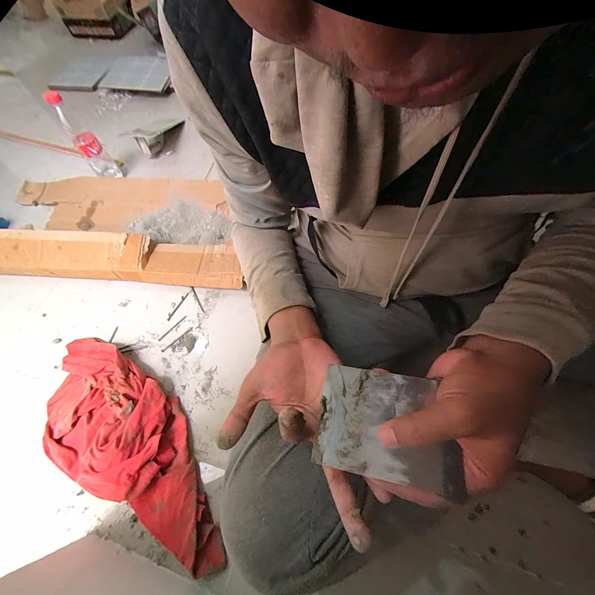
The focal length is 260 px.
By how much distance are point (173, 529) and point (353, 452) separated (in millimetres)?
374

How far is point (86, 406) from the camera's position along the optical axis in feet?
1.516

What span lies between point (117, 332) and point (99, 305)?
0.259 ft

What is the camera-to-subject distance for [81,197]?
67.5 centimetres

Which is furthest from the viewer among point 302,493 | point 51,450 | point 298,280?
point 51,450

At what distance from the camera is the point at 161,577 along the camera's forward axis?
37.8 cm

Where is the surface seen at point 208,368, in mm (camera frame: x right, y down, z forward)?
(-177, 140, 523)

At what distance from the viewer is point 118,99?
924 mm

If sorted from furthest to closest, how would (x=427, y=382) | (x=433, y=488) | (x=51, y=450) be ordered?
(x=51, y=450), (x=427, y=382), (x=433, y=488)

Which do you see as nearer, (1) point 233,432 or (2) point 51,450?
(1) point 233,432

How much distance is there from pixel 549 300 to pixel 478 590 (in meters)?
0.434

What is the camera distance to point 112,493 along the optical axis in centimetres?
40.5

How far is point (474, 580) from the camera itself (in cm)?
37.8

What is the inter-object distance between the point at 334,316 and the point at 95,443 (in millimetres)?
411

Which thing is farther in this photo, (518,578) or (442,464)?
(518,578)

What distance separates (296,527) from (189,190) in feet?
2.536

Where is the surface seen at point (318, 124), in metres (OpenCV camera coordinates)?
(0.015, -0.124, 0.189)

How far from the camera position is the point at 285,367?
0.260 meters

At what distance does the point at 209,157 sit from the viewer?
817mm

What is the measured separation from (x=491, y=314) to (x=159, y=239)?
0.668 metres

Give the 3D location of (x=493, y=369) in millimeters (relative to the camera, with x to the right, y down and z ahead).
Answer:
(136, 50, 184)

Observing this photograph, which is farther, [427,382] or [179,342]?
[179,342]

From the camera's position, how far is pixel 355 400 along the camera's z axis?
0.709 feet
